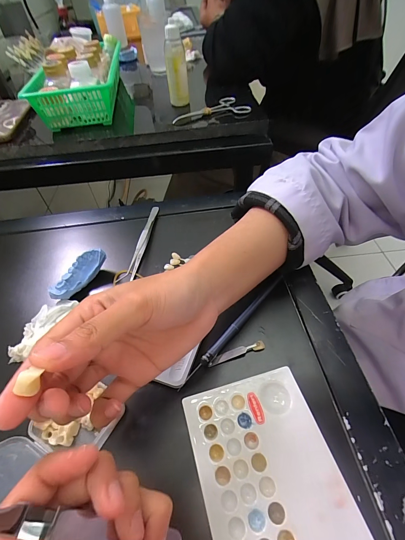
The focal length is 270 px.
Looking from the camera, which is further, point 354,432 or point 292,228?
point 292,228

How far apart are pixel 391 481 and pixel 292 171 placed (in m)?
0.267

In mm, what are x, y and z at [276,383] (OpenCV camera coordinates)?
(60, 93, 224)

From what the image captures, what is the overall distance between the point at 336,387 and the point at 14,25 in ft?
3.144

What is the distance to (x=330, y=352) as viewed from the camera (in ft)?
0.810

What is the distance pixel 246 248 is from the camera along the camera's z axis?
23.5 cm

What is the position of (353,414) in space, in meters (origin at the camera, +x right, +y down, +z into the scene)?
(0.117, 0.112, 0.213)

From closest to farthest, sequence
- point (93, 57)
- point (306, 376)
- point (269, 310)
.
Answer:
point (306, 376) → point (269, 310) → point (93, 57)

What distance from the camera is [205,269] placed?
206 mm

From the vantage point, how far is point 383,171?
9.85 inches

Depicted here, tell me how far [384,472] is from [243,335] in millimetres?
137

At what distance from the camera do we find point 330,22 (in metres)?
0.496

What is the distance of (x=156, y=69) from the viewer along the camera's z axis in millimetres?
572

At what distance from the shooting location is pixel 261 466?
191 mm

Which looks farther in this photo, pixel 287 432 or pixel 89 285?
pixel 89 285

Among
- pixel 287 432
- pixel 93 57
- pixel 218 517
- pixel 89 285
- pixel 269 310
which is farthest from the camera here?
pixel 93 57

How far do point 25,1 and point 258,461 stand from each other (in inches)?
50.32

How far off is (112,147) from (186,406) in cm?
37.3

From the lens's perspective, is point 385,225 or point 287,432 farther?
point 385,225

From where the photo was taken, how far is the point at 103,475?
12.3cm

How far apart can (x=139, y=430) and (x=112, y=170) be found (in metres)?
0.341

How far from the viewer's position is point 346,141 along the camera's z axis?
0.313 metres

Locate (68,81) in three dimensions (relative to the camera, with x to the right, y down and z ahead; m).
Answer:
(-0.203, -0.286, 0.416)
